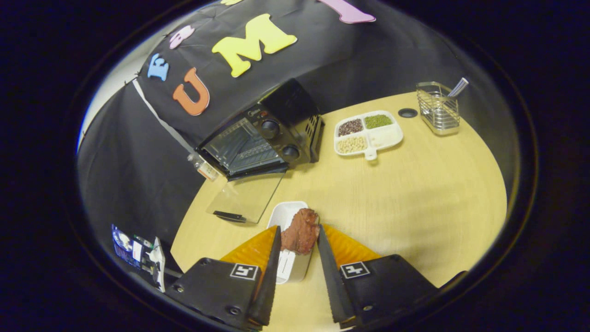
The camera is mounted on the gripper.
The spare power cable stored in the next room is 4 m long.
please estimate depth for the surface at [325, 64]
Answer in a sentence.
The distance between the lens and the surface at [325, 64] is 41.8 centimeters.

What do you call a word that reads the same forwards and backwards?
A palindrome

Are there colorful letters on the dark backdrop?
Yes, several colorful letters are on the black backdrop.

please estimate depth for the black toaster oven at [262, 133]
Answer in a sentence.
In camera coordinates, the black toaster oven at [262, 133] has a depth of 28.4 centimeters.

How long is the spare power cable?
The spare power cable is 4 m long.

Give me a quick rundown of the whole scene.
A two-fingered gripper with orange inner faces is at a reddish-brown item by a white container on a light wood tabletop. Behind it are a black oven with its door open, a white sectioned tray of small grains or beans, and a wire basket. A black backdrop with colorful letters hangs behind the table.

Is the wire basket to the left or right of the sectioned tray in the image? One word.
Right

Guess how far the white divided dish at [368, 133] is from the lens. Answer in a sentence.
The camera sees the white divided dish at [368, 133] at a depth of 30.1 centimeters.

